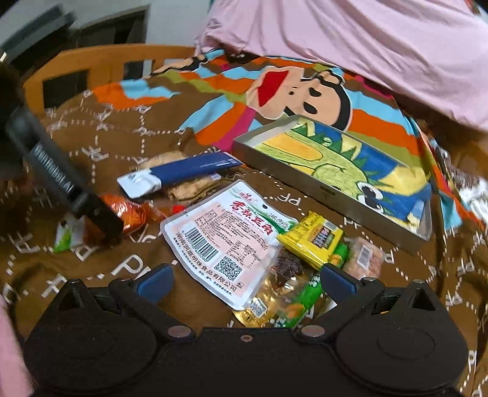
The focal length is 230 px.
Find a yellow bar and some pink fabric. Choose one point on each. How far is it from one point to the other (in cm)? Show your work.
Yellow bar: pixel (311, 238), depth ≈ 22.2 cm
Pink fabric: pixel (366, 46), depth ≈ 56.0 cm
Difference across the image ≈ 69.7 cm
Depth difference = 56.0 − 22.2 = 33.8 cm
Total distance = √(difference across the image² + depth difference²) = √(69.7² + 33.8²) = 77.5 cm
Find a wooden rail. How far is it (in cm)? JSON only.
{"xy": [76, 67], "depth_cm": 33.8}
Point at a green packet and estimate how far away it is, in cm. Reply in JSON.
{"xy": [311, 294], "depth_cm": 18.6}
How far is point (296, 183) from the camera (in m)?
0.336
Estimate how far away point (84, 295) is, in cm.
6.4
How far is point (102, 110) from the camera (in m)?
0.339
